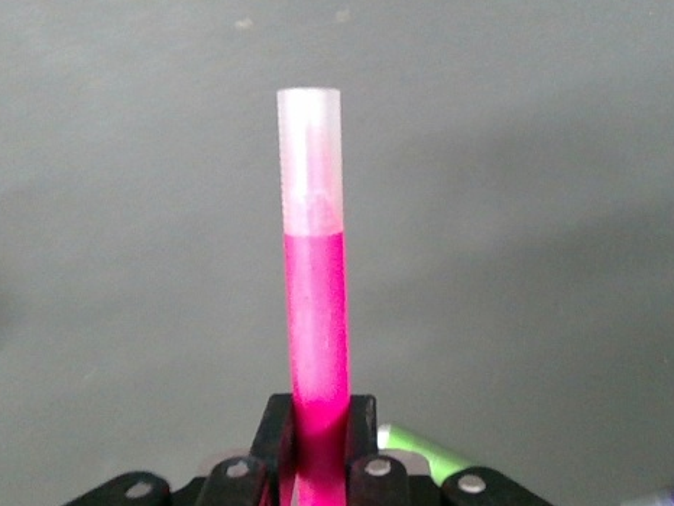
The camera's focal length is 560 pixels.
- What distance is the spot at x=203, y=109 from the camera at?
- 32.4 cm
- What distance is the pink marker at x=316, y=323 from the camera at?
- 14.1 cm
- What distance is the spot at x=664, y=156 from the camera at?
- 32.4 cm
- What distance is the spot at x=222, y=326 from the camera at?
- 36.6 cm
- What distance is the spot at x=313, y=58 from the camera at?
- 31.3 cm
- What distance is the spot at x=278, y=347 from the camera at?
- 37.0 cm
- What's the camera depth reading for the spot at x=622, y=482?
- 39.5 cm
